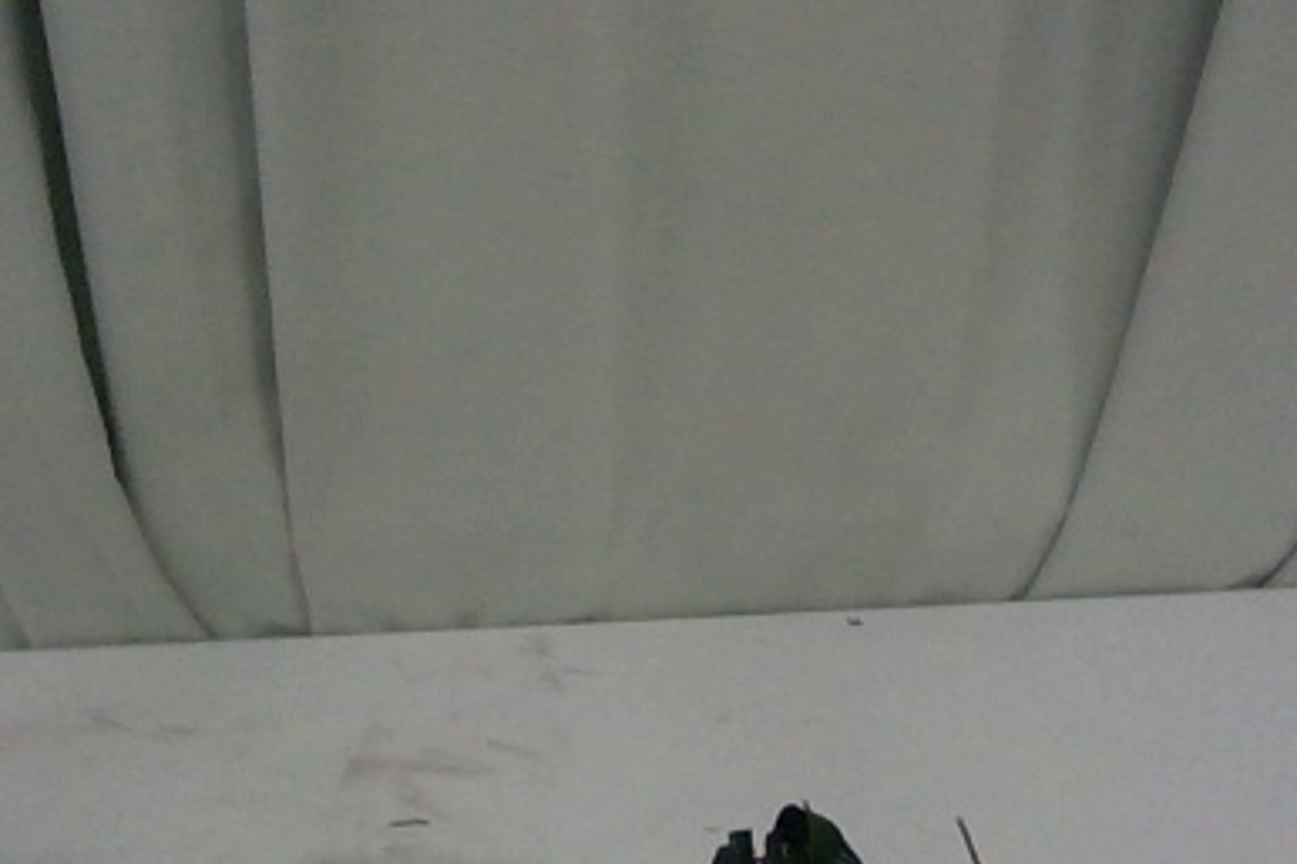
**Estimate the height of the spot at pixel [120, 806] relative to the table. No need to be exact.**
0 cm

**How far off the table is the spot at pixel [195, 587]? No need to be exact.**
4 cm

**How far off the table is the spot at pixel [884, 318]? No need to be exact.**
16 cm

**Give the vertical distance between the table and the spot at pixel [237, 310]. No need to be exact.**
17 cm

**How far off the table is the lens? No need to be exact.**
34 cm

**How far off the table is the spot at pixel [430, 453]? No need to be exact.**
10 cm

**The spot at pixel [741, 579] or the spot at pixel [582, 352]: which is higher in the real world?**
the spot at pixel [582, 352]

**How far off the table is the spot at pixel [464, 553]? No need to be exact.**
5 cm

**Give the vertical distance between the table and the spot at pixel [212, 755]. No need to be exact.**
0 cm

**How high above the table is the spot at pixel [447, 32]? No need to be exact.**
27 cm

